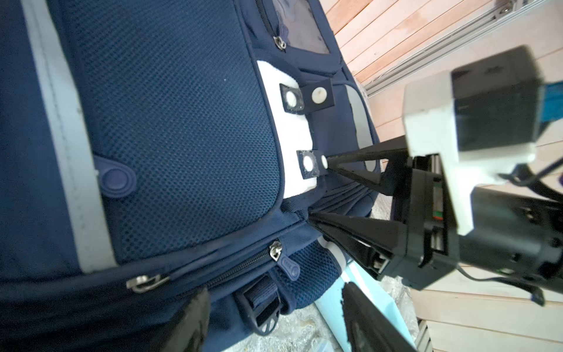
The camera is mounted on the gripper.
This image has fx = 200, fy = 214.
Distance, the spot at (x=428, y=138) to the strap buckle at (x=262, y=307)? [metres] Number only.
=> 0.132
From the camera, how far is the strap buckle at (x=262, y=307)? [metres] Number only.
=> 0.132
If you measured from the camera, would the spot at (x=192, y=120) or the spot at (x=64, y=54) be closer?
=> spot at (x=64, y=54)
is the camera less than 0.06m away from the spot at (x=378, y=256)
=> No
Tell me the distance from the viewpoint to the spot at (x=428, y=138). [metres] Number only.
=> 0.089
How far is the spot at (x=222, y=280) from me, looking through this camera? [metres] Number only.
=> 0.117
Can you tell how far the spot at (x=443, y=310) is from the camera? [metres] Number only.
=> 0.559
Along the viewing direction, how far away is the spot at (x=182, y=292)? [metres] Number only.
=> 0.103
